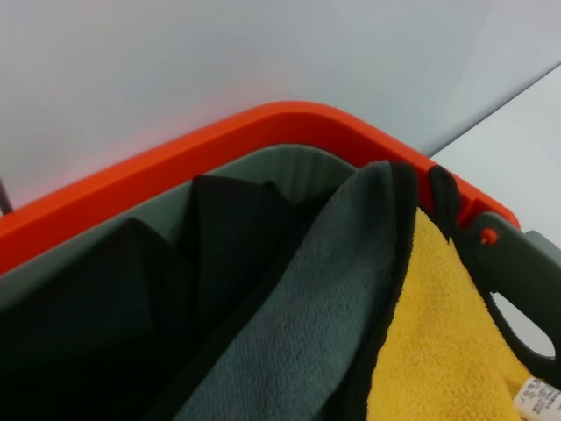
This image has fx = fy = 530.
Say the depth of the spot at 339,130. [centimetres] 27.3
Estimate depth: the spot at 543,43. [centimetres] 60.1
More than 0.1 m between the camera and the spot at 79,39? Yes
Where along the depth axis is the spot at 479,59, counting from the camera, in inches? 19.0
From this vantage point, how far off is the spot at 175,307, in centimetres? 23.1
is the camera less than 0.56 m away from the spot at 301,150 Yes
